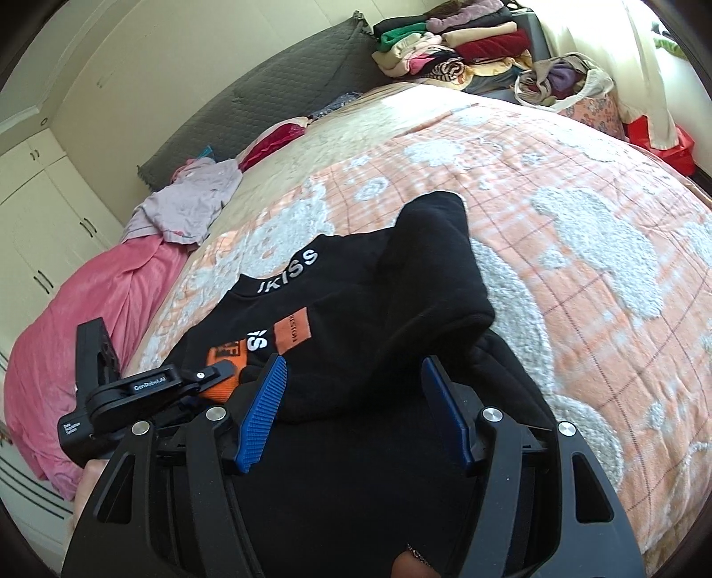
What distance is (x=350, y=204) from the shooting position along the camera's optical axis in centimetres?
41.7

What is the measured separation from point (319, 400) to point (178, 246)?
32.44 inches

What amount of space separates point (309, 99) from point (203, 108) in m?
0.87

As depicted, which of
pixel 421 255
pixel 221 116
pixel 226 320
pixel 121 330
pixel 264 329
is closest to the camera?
pixel 421 255

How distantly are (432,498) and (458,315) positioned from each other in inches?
4.22

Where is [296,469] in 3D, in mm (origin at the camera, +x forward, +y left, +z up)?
(166, 42, -129)

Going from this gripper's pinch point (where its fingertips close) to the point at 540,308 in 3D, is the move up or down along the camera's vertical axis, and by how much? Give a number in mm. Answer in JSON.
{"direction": "up", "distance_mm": 25}

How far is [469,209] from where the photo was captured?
270 millimetres

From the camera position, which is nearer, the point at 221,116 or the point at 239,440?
the point at 239,440

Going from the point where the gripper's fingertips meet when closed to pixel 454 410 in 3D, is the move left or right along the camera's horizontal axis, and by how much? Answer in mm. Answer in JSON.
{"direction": "right", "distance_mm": 31}

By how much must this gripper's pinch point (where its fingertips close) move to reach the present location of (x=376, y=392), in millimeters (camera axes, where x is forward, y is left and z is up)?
(45, -14, -31)

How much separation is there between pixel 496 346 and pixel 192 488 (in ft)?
0.56

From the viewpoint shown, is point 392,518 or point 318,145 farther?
point 318,145

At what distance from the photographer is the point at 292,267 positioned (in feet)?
1.07

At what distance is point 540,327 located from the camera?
153mm

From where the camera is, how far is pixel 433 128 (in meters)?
0.50

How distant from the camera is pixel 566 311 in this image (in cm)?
14.8

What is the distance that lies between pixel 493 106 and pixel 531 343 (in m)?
0.58

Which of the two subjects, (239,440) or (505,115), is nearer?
(239,440)

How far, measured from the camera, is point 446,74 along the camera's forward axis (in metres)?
1.03

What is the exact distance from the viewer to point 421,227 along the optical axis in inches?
8.06

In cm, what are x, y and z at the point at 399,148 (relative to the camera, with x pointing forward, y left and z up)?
(49.7, -9.3, 29.3)

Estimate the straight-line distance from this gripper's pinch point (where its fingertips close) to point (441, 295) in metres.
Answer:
0.06

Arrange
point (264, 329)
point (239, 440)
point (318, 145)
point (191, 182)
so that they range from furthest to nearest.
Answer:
point (191, 182) > point (318, 145) > point (264, 329) > point (239, 440)

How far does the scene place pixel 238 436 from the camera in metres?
0.07

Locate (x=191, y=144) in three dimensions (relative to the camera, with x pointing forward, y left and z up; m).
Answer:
(1.617, 1.258, 1.147)
